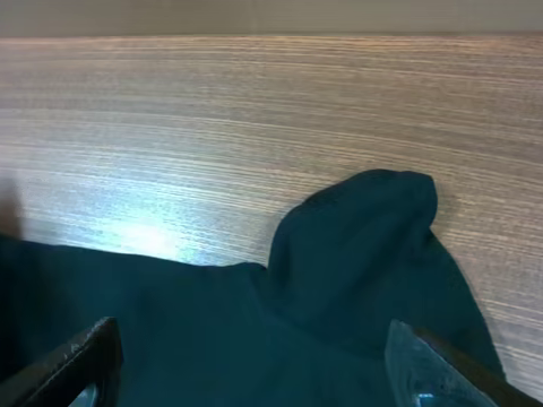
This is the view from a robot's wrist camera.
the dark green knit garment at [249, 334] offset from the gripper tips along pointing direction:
13 centimeters
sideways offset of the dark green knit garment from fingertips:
Left 1 centimeter
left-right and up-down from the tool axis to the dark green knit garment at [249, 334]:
Left 1 centimeter; down 13 centimeters
